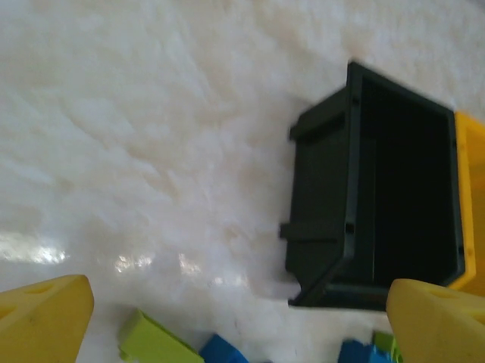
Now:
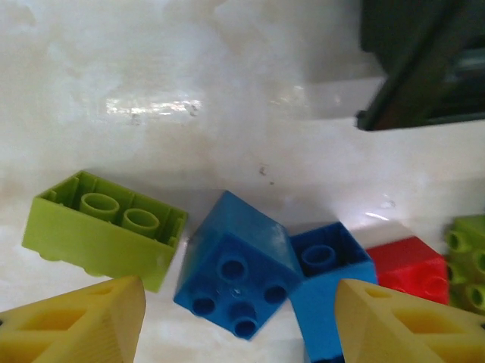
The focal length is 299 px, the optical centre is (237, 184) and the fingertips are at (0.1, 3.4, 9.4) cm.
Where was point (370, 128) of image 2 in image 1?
[295, 304]
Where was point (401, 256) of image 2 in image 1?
out of view
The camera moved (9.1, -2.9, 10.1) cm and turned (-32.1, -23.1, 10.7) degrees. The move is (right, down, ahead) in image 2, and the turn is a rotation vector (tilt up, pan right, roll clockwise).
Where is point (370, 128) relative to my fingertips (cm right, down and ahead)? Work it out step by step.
In image 1: (295, 304)
Lens distortion: small
With the camera's turn undone = (295, 304) rotated by (32.1, 23.1, -10.7) degrees = (443, 107)
Disparity in x = 443 − 370 = 73 px
Pixels from centre = 443 − 237 = 206 px
Depth = (focal length × move right − pixels from centre × move ahead) ÷ disparity = (299 × 9.1 − 206 × 10.1) ÷ 73 = (2720.9 − 2080.6) ÷ 73 = 640.3 ÷ 73 = 8.8 cm
Right of the camera = (x − centre x) × depth ÷ focal length = (370 − 237) × 8.8 ÷ 299 = 3.9 cm
Down from the camera = (y − centre y) × depth ÷ focal length = (128 − 184) × 8.8 ÷ 299 = -1.6 cm
Offset = (right, down, depth) − fingertips = (3.9, -1.6, 8.8) − (0.1, 3.4, 9.4) = (3.8, -5.0, -0.6) cm
Between the fingers? no
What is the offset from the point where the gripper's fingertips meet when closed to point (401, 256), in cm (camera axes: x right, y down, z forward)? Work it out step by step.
In image 1: out of view, so can't triangulate
Estimated depth ≈ 12.5 cm
Right of the camera = (x − centre x) × depth ÷ focal length = (401 − 237) × 12.5 ÷ 299 = 6.9 cm
Down from the camera = (y − centre y) × depth ÷ focal length = (256 − 184) × 12.5 ÷ 299 = 3.0 cm
Offset = (right, down, depth) − fingertips = (6.9, 3.0, 12.5) − (0.1, 3.4, 9.4) = (6.8, -0.4, 3.1) cm
Between the fingers? no
